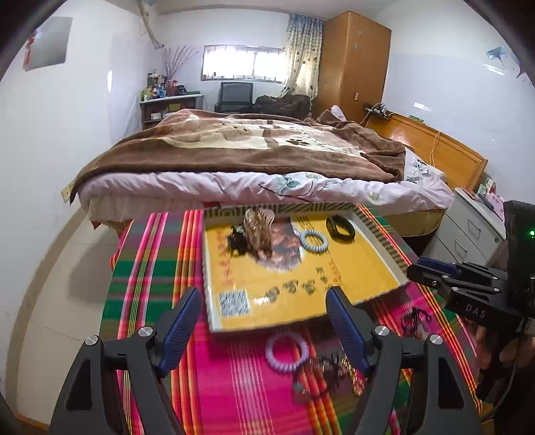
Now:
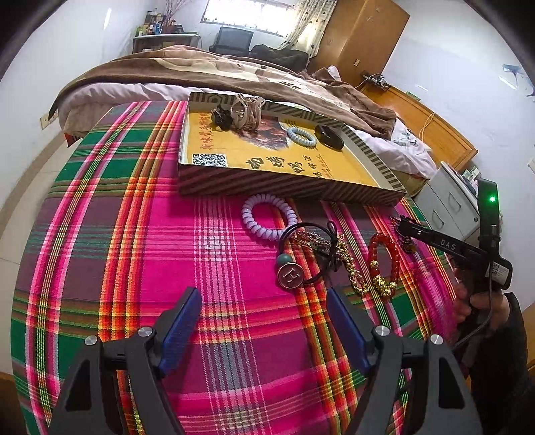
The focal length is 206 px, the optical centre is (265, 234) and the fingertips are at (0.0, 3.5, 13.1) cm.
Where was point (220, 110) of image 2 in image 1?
[234, 233]
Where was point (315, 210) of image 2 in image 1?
[327, 331]
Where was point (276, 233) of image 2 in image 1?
[292, 366]
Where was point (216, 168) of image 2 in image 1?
[240, 318]
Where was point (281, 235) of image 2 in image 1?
[297, 367]
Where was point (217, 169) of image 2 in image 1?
[241, 320]
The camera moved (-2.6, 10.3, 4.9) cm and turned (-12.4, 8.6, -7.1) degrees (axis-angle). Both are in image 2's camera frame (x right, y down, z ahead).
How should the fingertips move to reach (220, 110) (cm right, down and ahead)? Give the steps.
Same point in image 1: (234, 233)
Lens distortion: too large to triangulate
Estimated depth ≈ 26.6 cm
Right of the camera ≈ -6.8 cm
Down from the camera ≈ -18.7 cm
From the fingertips = (right, down, depth) - fingertips = (-6.8, -18.7, 26.6) - (0.0, 3.5, 13.1) = (-6.8, -22.2, 13.5) cm
If I closed now, would that point be between the fingertips? no
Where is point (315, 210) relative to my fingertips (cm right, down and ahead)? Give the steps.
Same point in image 1: (327, 331)
Lens distortion: too large to triangulate
Estimated depth ≈ 21.9 cm
Right of the camera = (x - centre x) × depth / focal length = (315 - 265) × 21.9 / 206 = 5.3 cm
Down from the camera = (y - centre y) × depth / focal length = (210 - 234) × 21.9 / 206 = -2.6 cm
From the fingertips = (right, down, depth) - fingertips = (5.3, -2.6, 21.9) - (0.0, 3.5, 13.1) = (5.3, -6.1, 8.8) cm
If I closed now, would that point be between the fingertips? no
